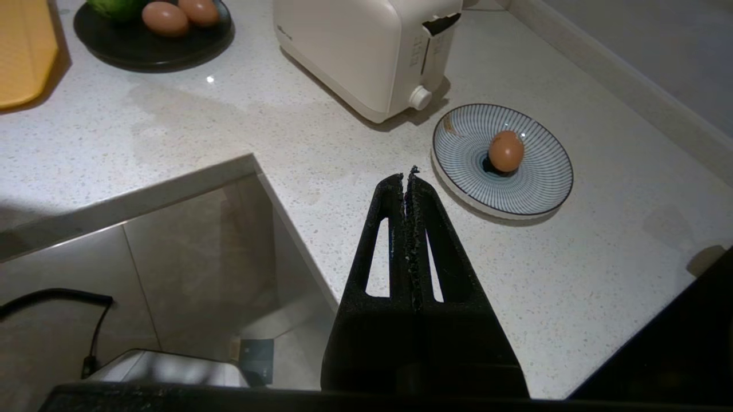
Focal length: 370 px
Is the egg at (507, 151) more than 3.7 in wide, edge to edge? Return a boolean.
false
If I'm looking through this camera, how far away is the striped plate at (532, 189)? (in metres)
Looks like 0.464 m.
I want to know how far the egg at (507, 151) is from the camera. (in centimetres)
44.6 cm from the camera.
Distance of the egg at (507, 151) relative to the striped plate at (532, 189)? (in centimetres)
About 6.2 cm apart.
